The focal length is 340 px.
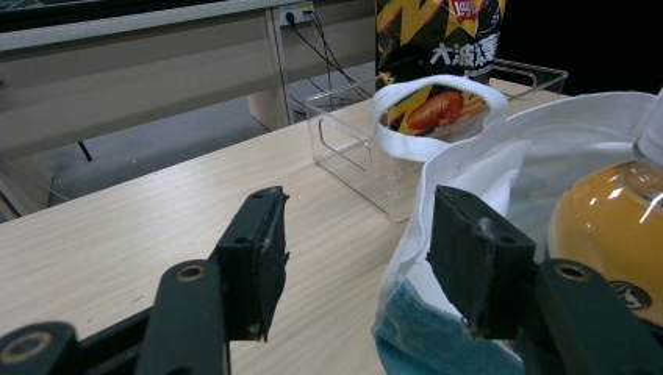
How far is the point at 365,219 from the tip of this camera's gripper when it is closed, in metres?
0.209

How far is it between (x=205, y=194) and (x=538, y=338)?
1.176ft

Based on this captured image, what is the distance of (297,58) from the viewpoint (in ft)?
5.284

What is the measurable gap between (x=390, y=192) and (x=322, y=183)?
0.090 metres

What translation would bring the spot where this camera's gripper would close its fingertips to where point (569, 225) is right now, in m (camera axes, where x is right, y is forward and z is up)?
(0.078, 0.010, -0.007)

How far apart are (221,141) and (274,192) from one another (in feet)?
6.318

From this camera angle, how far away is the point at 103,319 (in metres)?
0.251

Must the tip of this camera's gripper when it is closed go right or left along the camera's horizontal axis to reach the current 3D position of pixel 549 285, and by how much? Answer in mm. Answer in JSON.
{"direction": "right", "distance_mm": 30}

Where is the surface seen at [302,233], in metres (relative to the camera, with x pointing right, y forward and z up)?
(-0.026, 0.311, -0.042)

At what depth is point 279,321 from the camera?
23.9 centimetres

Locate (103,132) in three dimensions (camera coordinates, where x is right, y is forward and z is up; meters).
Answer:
(-0.887, 1.316, 0.217)

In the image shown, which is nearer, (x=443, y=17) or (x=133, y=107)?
(x=443, y=17)

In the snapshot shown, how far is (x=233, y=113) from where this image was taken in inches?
87.95

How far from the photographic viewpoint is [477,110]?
366 mm

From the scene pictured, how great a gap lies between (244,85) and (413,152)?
1434 millimetres

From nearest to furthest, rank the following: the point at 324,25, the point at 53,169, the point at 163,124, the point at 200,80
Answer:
the point at 200,80, the point at 324,25, the point at 53,169, the point at 163,124

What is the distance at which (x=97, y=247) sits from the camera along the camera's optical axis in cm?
31.7

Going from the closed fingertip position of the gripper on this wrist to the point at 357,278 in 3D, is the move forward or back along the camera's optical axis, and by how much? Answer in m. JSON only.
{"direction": "forward", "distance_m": 0.151}

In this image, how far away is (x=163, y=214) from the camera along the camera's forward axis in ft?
1.149

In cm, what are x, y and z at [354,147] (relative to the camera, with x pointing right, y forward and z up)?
(2.9, 43.4, 5.1)

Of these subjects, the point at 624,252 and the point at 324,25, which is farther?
the point at 324,25

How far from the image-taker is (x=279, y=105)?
67.26 inches

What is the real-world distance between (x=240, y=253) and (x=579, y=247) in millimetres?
117

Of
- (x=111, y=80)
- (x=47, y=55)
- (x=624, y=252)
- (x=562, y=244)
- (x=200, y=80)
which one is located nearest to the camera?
(x=624, y=252)

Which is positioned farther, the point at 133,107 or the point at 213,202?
the point at 133,107

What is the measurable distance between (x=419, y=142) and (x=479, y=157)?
0.070 m

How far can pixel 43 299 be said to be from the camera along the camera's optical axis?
271 mm
